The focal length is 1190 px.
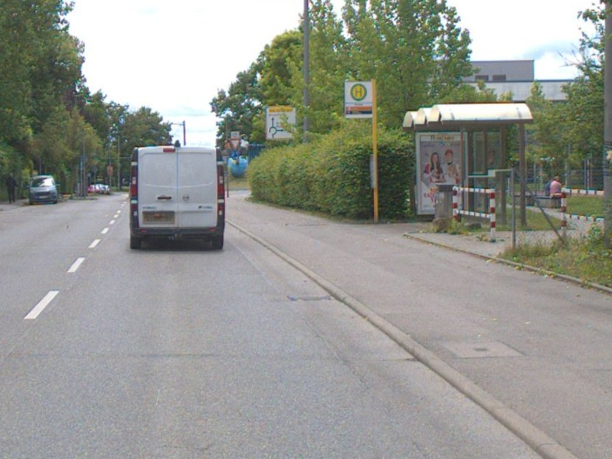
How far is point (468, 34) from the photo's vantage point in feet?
119

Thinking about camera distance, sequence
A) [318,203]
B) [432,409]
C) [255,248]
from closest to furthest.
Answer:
1. [432,409]
2. [255,248]
3. [318,203]

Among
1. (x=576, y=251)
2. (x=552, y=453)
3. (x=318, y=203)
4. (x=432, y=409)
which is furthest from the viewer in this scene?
(x=318, y=203)

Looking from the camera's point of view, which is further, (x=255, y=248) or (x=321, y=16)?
(x=321, y=16)

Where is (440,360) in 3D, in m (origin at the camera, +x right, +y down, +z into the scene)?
(1.06, 0.98, 9.64)

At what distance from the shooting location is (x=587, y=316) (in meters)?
12.1

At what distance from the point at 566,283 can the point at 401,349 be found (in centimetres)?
508

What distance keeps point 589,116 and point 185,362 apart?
3495 centimetres

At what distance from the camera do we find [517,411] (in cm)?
763

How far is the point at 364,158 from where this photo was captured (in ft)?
104

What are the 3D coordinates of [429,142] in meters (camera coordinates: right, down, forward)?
(3.15, -2.14, 30.94)

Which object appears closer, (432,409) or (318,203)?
(432,409)

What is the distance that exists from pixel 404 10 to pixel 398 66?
1653 millimetres

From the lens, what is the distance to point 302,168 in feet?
140

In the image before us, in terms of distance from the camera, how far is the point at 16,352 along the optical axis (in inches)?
395

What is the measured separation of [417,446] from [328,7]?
4673 centimetres

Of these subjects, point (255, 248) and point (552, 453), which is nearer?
point (552, 453)

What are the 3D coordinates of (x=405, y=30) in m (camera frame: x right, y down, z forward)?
(2.98, -5.70, 35.99)

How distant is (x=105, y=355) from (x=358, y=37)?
35185mm

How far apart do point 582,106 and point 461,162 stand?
5735mm

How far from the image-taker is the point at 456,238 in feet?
75.6

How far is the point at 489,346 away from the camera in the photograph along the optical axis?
10325 millimetres

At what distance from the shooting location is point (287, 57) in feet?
210
